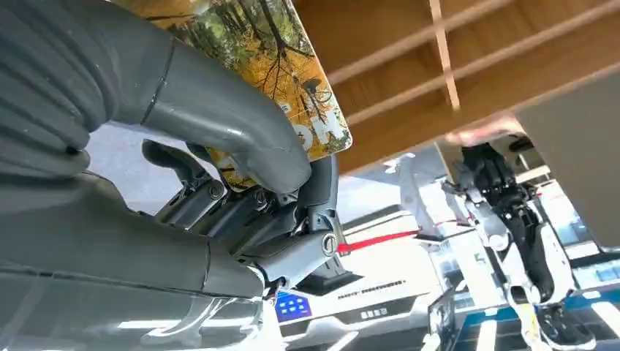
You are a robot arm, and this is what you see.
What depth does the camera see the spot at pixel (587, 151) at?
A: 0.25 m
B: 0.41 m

A

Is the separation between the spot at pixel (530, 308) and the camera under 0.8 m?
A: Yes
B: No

B

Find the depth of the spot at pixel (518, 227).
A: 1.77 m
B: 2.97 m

A

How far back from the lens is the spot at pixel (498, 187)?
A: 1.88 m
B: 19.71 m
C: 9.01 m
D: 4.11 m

A

